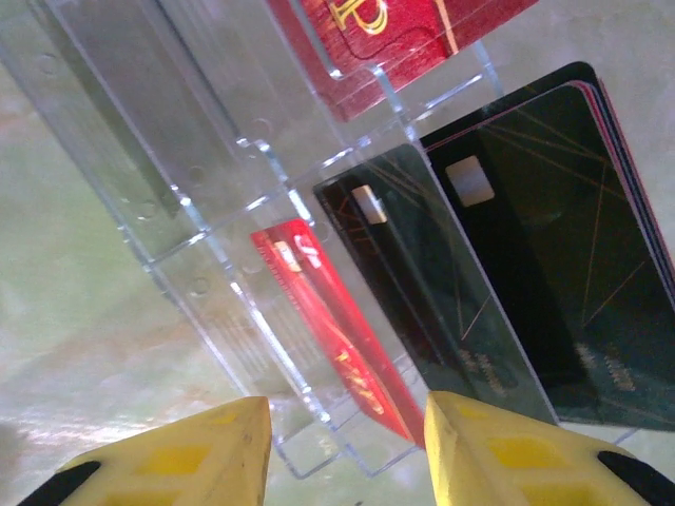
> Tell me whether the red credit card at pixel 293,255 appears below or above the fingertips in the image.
above
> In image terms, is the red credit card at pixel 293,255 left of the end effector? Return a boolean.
true
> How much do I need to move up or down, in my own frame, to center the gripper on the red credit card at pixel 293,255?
up 19 millimetres
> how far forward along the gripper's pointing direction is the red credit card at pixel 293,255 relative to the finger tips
45 millimetres
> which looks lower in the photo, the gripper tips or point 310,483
point 310,483
